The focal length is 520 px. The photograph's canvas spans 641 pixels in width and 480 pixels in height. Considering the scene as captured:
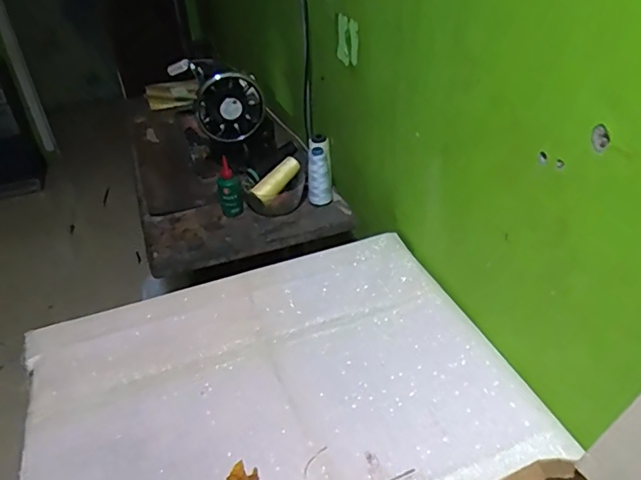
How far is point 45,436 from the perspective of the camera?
2.092 ft

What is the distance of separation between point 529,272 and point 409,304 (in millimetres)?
215

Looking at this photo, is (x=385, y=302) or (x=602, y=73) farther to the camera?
(x=385, y=302)

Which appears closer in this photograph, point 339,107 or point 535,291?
point 535,291

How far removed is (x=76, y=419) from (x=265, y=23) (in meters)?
0.923

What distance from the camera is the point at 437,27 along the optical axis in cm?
65.1

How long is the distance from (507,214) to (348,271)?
291 millimetres

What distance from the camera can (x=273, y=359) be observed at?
724 millimetres

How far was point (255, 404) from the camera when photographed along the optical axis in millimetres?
662

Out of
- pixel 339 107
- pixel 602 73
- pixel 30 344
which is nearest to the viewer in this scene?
pixel 602 73

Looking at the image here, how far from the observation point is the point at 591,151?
0.477m

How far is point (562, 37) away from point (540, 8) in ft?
0.133

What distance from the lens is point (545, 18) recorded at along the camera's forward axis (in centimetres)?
49.3

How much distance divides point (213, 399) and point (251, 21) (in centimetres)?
84.6

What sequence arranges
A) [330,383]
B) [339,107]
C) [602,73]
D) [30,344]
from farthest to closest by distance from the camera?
[339,107], [30,344], [330,383], [602,73]

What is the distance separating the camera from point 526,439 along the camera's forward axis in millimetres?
596

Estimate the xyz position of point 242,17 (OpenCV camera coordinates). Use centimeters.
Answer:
(-17.3, -49.0, 114.5)

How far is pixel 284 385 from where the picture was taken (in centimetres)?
68.6

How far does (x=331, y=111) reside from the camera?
1.099m

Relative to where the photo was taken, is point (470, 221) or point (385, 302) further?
point (385, 302)

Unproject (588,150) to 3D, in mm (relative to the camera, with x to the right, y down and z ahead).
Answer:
(243, -81, 480)

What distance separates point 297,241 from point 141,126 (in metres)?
0.607

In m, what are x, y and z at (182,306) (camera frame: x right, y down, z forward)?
(-0.214, 0.103, 0.807)
